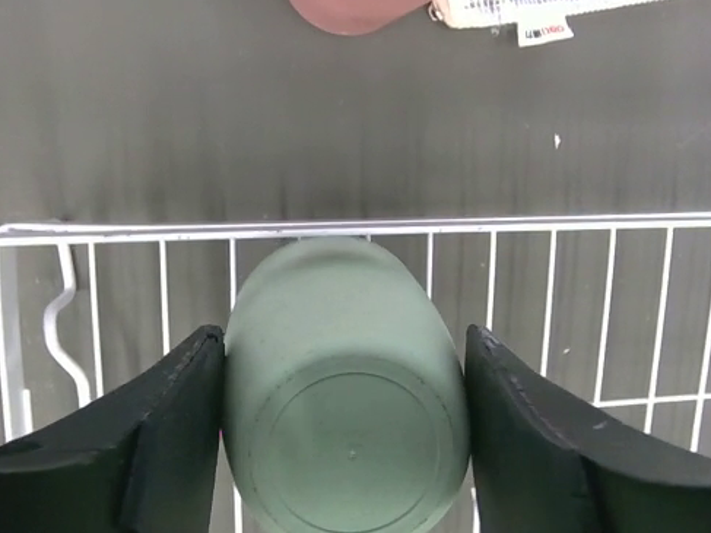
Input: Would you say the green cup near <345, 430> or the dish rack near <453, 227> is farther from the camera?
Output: The dish rack lies farther out.
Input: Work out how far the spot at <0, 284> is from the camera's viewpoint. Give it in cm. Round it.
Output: I'd say 25 cm.
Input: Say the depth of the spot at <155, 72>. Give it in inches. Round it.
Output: Roughly 10 in from the viewpoint.
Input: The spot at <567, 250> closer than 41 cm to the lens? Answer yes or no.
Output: Yes
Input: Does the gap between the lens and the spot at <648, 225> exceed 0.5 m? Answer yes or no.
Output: No
